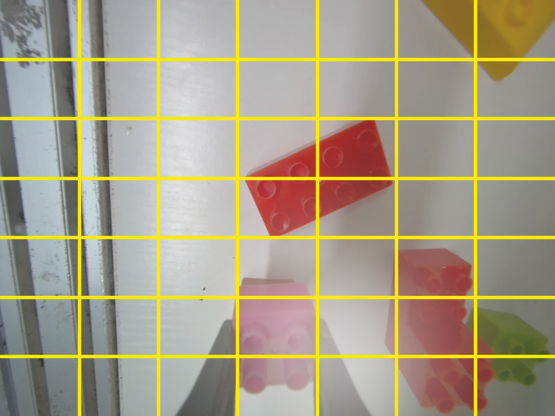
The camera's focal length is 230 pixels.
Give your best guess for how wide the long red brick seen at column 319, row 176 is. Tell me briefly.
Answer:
3.2 cm, roughly.
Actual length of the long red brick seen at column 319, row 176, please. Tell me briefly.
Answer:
Roughly 6.4 cm.
